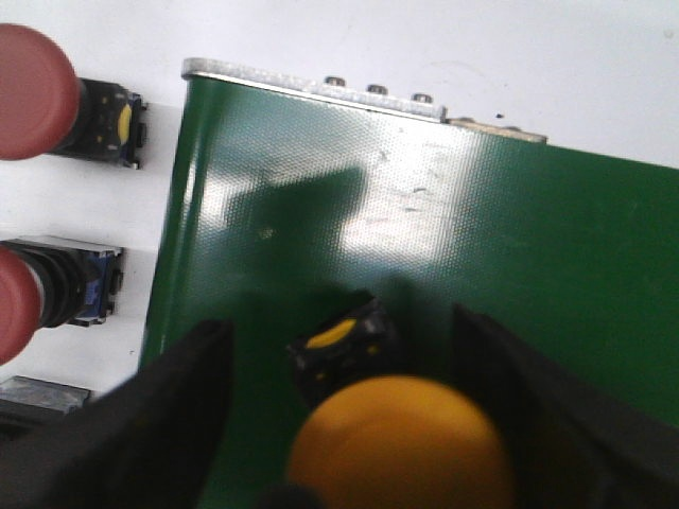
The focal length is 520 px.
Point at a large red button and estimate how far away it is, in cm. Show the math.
Location: (38, 80)
Edge pixels: (39, 33), (39, 154)
Size in the image = 154 - 33 = 121 px
Actual size ≈ 3.3 cm
Distance = focal length × actual size / size in the image = 520 × 3.3 / 121 = 14.2 cm
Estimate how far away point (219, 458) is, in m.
0.16
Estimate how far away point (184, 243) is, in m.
0.16
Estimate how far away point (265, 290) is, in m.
0.16
